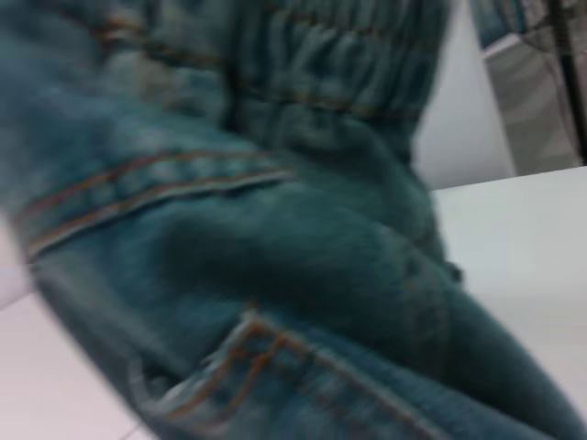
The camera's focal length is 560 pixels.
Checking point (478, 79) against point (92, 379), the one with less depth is point (92, 379).
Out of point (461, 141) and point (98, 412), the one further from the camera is point (461, 141).
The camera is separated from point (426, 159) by 69.2 centimeters.
